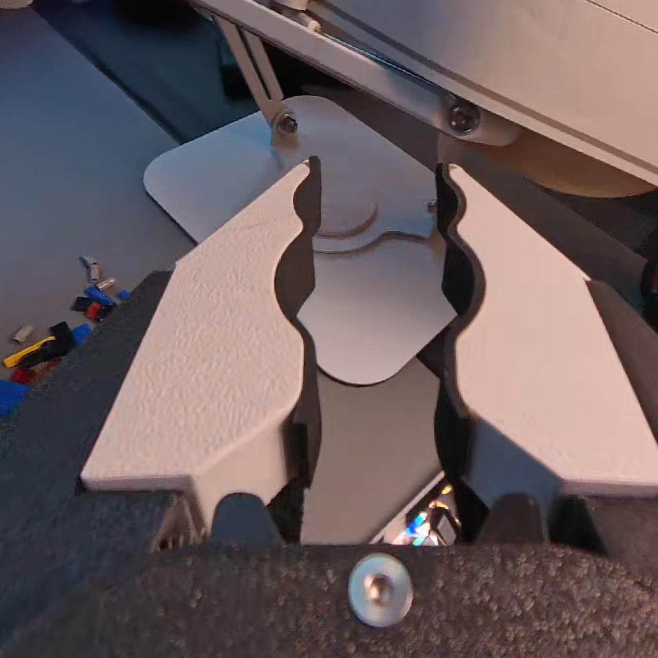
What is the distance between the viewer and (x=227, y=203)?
35.5 cm

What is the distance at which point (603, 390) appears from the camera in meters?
0.073

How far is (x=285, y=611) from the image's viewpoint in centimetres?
5.5

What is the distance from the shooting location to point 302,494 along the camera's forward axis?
268 millimetres

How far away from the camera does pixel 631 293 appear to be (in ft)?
1.101

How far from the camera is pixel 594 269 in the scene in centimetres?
34.2

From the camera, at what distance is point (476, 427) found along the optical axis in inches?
2.86

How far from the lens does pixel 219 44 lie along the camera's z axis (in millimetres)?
426

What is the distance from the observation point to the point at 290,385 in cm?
7.8
